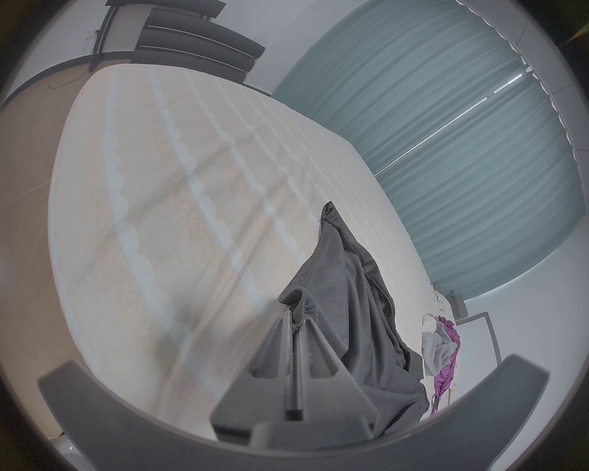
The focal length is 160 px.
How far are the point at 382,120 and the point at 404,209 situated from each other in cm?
86.3

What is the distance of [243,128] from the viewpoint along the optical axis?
0.802 ft

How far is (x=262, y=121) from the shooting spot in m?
0.305

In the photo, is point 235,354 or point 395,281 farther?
point 395,281

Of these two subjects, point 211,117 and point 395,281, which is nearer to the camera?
point 211,117

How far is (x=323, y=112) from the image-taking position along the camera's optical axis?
1.409 metres

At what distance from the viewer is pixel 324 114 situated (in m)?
1.411

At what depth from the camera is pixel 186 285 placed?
0.105 meters

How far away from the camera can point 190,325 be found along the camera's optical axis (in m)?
0.094

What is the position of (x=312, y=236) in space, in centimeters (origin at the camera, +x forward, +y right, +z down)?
(23.3, 2.7, 0.2)

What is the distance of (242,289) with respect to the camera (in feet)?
0.442

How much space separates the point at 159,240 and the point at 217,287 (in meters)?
0.061

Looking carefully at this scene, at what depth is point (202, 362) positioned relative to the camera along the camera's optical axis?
0.086 meters

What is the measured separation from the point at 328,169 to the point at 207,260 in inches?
15.78

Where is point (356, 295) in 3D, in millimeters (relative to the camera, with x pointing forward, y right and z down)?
(210, 89, 86)

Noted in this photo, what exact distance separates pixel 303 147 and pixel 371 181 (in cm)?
70.8

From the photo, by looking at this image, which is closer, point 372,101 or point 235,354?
point 235,354

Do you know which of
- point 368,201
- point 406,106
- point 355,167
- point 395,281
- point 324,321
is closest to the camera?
point 324,321

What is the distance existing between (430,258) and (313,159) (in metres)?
1.638

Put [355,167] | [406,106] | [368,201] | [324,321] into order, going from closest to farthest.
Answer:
1. [324,321]
2. [368,201]
3. [355,167]
4. [406,106]

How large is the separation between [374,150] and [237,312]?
1.650m

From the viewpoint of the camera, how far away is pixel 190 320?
96mm

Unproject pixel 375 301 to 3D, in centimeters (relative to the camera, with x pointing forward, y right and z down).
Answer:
(24.8, 14.3, 11.5)
